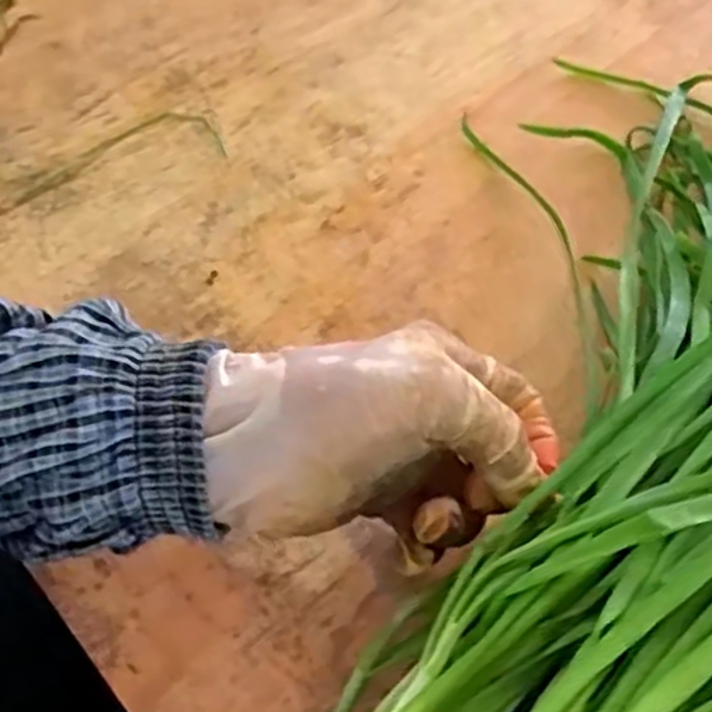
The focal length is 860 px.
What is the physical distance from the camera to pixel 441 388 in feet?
0.82

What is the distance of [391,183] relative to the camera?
17.89 inches

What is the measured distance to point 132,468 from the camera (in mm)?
254

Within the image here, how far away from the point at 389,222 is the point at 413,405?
0.681 feet

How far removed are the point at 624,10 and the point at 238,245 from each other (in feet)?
1.02

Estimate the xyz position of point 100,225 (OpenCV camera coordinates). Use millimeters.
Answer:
(-127, -65, 426)

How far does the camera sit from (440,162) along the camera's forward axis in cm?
46.4

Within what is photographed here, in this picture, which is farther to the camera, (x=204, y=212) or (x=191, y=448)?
(x=204, y=212)

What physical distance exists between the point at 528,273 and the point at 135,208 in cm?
20.1

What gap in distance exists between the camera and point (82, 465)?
0.820ft

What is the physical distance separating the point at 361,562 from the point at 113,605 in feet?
0.31

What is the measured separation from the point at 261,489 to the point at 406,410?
50mm

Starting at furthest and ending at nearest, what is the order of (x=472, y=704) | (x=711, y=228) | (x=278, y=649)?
1. (x=711, y=228)
2. (x=278, y=649)
3. (x=472, y=704)

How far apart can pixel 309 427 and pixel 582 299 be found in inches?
8.56

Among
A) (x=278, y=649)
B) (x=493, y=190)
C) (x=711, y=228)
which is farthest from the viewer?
(x=493, y=190)

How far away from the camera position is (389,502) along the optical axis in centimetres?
29.9

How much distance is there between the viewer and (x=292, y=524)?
10.44 inches

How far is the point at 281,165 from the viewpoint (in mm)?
454

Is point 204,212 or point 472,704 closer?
point 472,704

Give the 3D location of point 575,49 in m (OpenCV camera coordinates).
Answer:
(0.134, -0.188, 0.517)

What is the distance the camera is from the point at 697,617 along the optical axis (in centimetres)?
22.5

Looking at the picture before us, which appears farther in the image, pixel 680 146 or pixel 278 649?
pixel 680 146

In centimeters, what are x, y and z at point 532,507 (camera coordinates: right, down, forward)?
(5.3, 4.5, 26.1)
